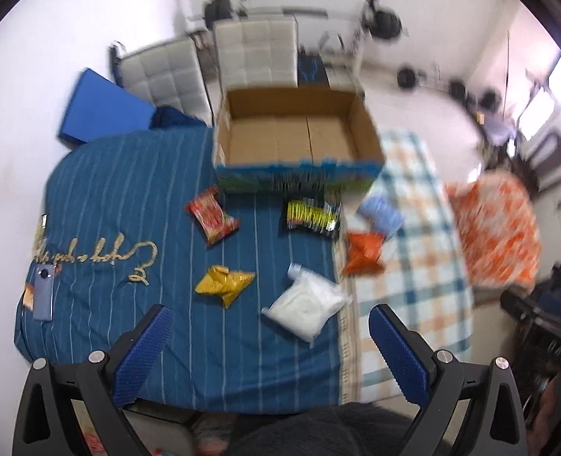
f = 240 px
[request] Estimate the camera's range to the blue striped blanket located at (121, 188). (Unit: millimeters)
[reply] Approx. 488 millimeters.
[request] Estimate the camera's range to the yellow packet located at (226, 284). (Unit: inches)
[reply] Approx. 16.0 inches.
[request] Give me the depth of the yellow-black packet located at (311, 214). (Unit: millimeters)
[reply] Approx. 475 millimeters.
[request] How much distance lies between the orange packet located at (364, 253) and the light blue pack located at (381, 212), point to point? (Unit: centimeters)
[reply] Approx. 11.0 centimeters.
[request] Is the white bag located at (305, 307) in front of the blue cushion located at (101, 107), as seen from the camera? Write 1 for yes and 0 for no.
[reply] 1
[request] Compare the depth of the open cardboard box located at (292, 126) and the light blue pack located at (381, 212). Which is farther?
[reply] The open cardboard box.
